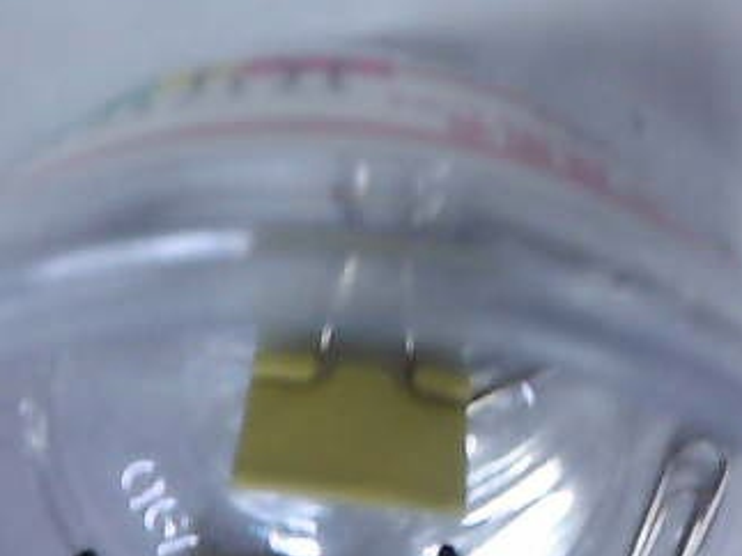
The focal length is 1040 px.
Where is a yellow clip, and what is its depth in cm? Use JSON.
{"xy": [366, 433], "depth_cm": 11.5}
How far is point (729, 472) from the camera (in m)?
0.130
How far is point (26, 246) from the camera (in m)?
0.119
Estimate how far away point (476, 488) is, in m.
0.130
